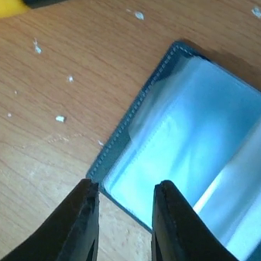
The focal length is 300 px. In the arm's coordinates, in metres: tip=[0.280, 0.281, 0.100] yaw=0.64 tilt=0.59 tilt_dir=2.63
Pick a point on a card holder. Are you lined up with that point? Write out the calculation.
Card holder: at (202, 128)
Spot straight below the gripper: (165, 154)
Error right in the picture ~ 0.021 m
Error up in the picture ~ 0.014 m
Picture right, in the arm's axes = (cos(yaw), sin(yaw)) = (cos(0.64), sin(0.64)) = (0.802, 0.597)
Picture up, in the arm's axes = (-sin(yaw), cos(yaw)) = (-0.597, 0.802)
Move = error right * picture right + error up * picture up = 0.021 * (0.802, 0.597) + 0.014 * (-0.597, 0.802) = (0.008, 0.024) m
Goal = tip + move = (0.280, 0.281) + (0.008, 0.024) = (0.288, 0.305) m
Distance to move = sqrt(0.008**2 + 0.024**2) = 0.025 m
Lined up (within 0.02 m)? 0.025 >= 0.02, so no
